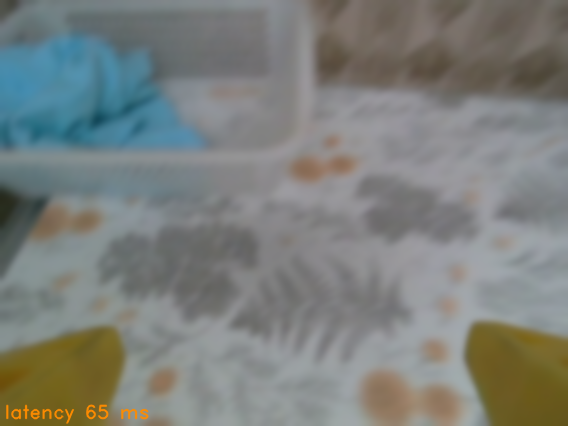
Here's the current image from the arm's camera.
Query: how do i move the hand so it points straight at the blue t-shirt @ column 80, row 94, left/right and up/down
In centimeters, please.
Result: 20.5 cm to the left and 3.1 cm up.
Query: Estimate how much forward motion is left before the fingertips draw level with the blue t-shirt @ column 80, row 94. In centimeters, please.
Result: 28.1 cm.
